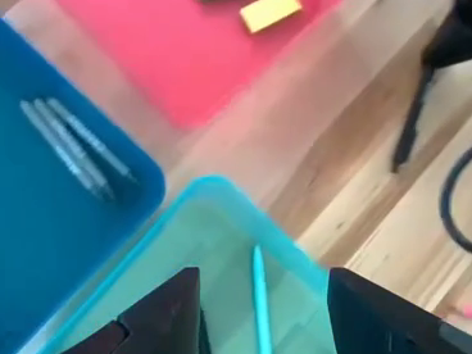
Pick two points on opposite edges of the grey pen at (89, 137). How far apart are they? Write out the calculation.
Physical span ~ 7.9 cm
Edges: (50, 98), (132, 180)
Apparent span = sqrt((132 - 50)**2 + (180 - 98)**2) = 116 px
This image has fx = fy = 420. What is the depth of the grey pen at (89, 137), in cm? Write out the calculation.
Distance from the camera = focal length * physical span / apparent span = 420 * 7.9 / 116 = 28.6 cm
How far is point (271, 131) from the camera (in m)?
0.33
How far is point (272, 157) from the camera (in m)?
0.33
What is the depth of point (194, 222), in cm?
31.3
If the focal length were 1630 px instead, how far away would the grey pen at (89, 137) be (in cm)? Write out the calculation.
Distance from the camera = focal length * physical span / apparent span = 1630 * 7.9 / 116 = 111.0 cm
